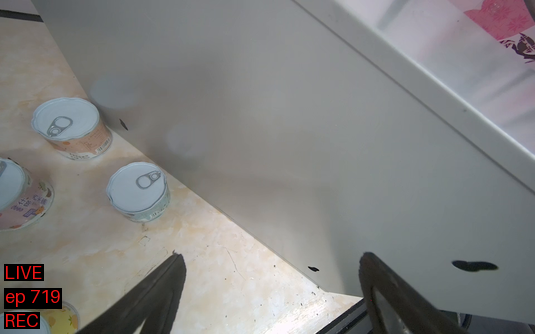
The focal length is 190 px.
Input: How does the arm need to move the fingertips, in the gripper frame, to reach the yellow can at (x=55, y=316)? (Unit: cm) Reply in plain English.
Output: 24.0 cm left, 15.6 cm down and 5.5 cm forward, gripper frame.
